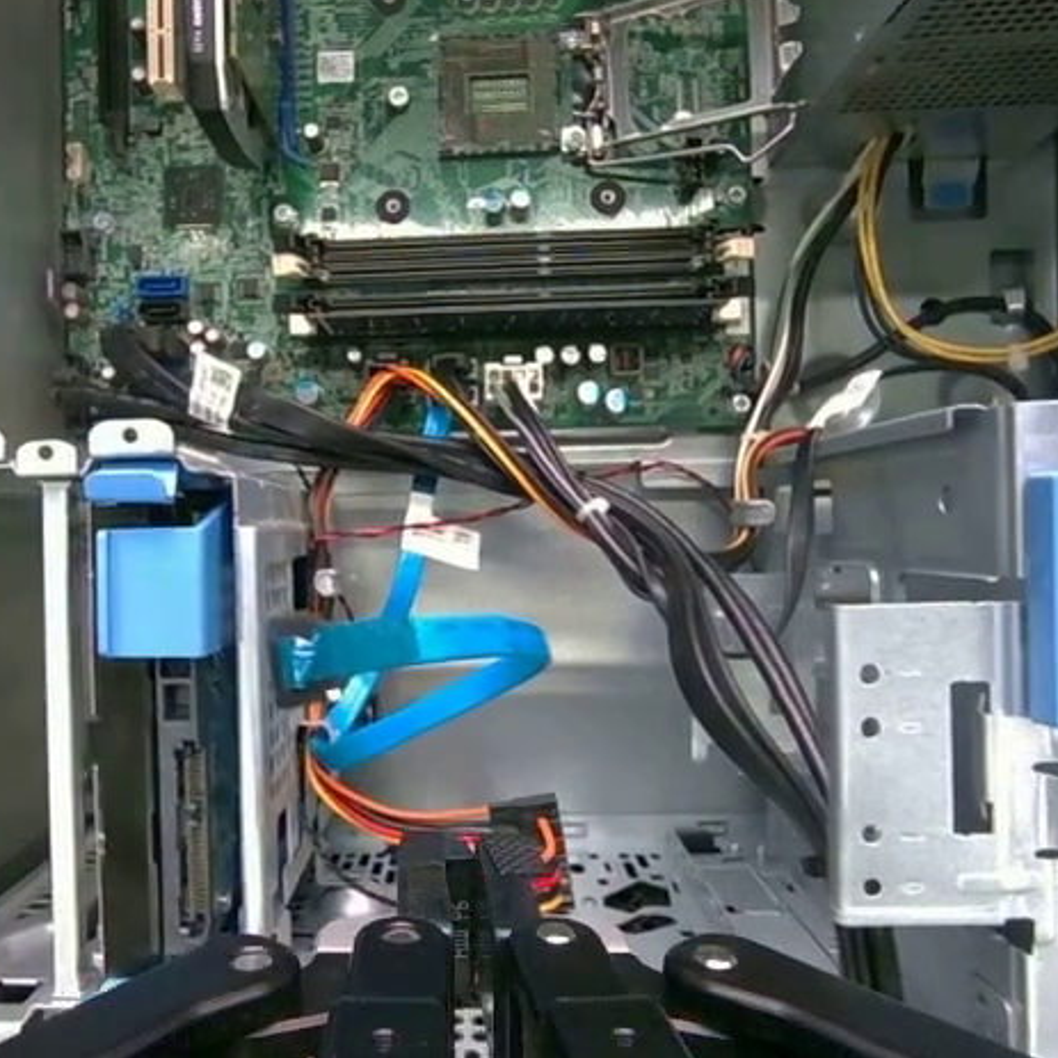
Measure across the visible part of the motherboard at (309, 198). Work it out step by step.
True size ≈ 24.3 cm
Edge pixels: (67, 198), (755, 198)
Size in pixels = 755 − 67 = 688 px
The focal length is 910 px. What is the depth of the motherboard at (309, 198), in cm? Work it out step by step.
Depth = focal length × true size / size in pixels = 910 × 24.3 / 688 = 32.1 cm
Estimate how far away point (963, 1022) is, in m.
0.18
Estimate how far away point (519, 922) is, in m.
0.12
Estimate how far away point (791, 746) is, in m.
0.22
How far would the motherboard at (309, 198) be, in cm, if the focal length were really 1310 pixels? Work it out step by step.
Depth = focal length × true size / size in pixels = 1310 × 24.3 / 688 = 46.3 cm
